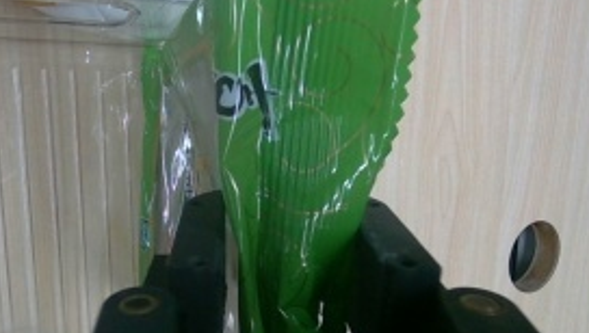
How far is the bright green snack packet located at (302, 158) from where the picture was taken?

8.4 cm

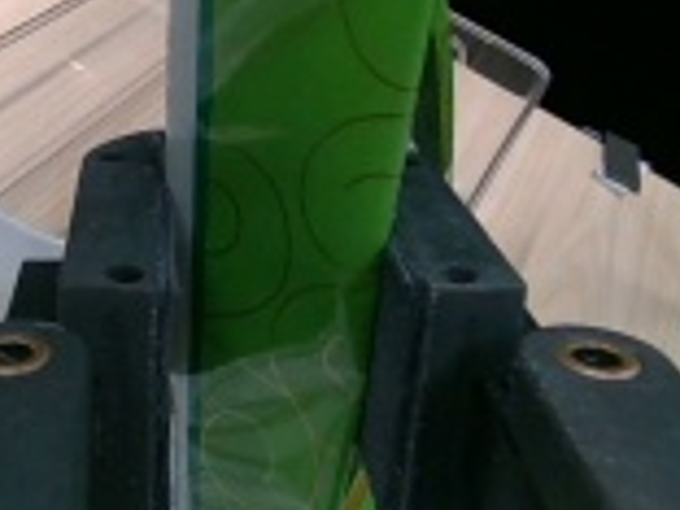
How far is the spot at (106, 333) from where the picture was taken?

8.1 cm

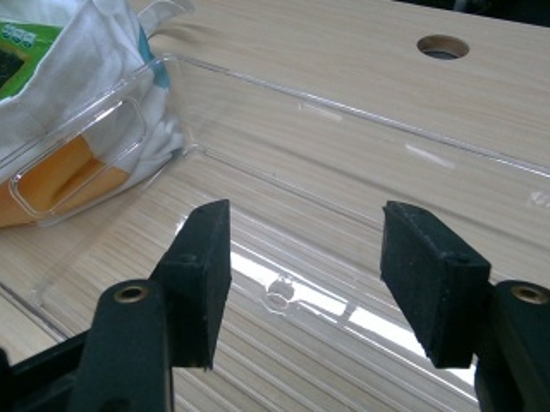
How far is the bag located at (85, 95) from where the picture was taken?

20.6 cm

